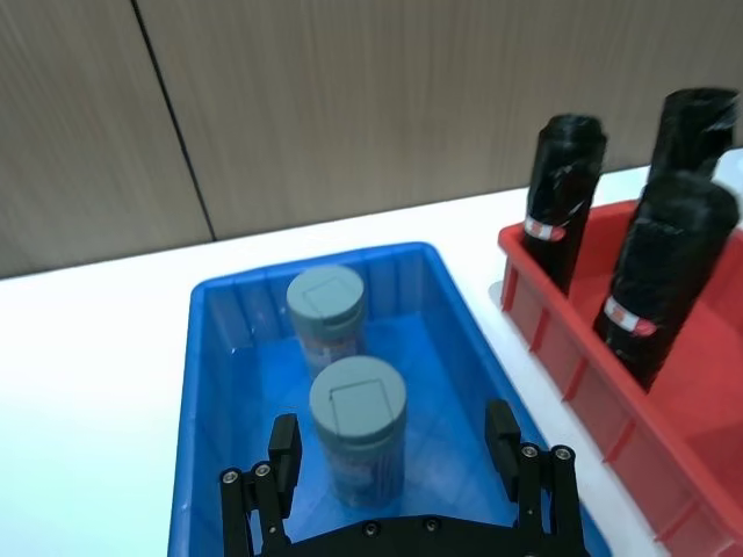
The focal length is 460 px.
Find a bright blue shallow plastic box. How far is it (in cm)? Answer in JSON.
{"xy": [246, 377], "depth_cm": 33.3}
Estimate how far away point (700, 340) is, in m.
0.346
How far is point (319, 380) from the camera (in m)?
0.232
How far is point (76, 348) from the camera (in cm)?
37.1
